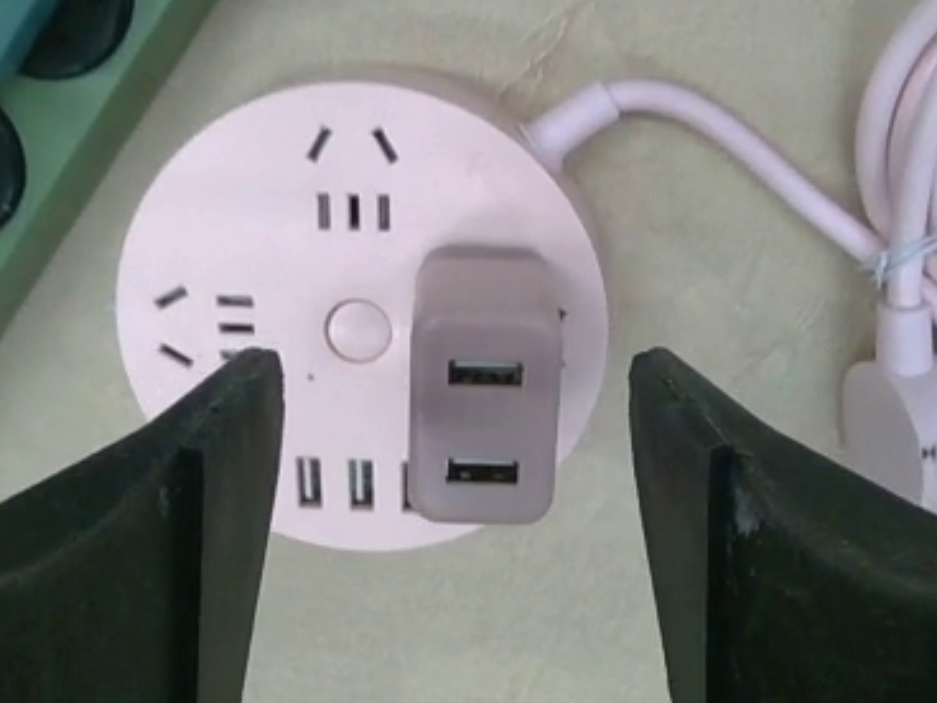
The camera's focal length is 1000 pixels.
Query: Which way would you flick the mauve USB plug at (479, 383), left or right from the camera's view, to widen its gap to the round pink socket hub at (273, 253)?
Result: right
Query: Quick one: tapping the round pink socket hub at (273, 253) to move it nearer the mauve USB plug at (479, 383). right or left side, as seen in the image?
Result: left
